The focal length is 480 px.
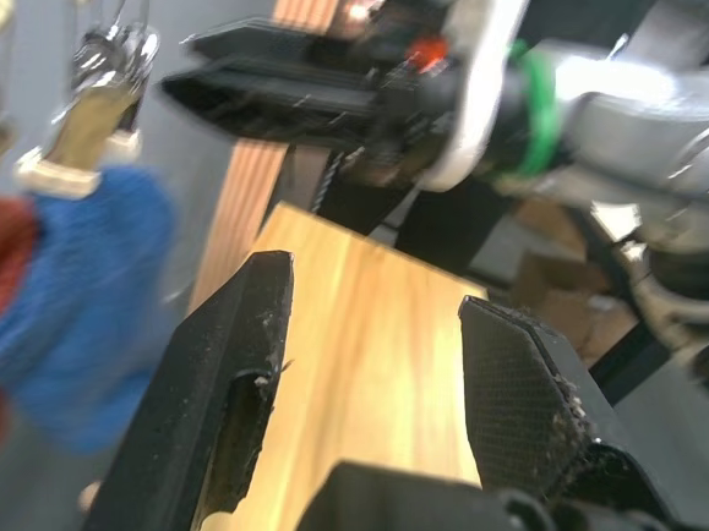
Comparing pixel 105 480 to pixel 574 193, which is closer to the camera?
pixel 105 480

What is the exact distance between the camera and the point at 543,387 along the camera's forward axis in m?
0.072

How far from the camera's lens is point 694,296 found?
258 millimetres

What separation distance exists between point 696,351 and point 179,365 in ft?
1.005

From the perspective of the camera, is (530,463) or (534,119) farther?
(534,119)

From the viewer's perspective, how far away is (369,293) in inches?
19.56

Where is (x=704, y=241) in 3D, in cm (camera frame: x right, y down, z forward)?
(17.2, -1.2, 23.6)

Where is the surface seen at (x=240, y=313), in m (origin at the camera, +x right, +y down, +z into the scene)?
(-0.017, 0.007, 0.072)

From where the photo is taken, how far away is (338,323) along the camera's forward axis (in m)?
0.453

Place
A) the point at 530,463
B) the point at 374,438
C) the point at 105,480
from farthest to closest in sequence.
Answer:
the point at 374,438
the point at 530,463
the point at 105,480

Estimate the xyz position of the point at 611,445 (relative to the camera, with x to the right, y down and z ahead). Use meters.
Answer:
(0.033, 0.023, 0.061)

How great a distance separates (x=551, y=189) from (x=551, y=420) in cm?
17.9

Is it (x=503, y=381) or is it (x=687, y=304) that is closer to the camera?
(x=503, y=381)

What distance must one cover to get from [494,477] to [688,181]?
0.614ft

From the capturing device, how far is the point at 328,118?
166mm

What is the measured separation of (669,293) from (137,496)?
0.293m

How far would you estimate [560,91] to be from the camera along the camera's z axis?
201mm

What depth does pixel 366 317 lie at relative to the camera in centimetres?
46.9

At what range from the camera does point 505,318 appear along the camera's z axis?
8.8 cm

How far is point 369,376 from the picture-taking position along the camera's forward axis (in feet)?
1.366

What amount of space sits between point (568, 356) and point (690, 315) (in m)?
0.244

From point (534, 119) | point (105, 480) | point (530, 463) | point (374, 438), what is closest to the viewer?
point (105, 480)
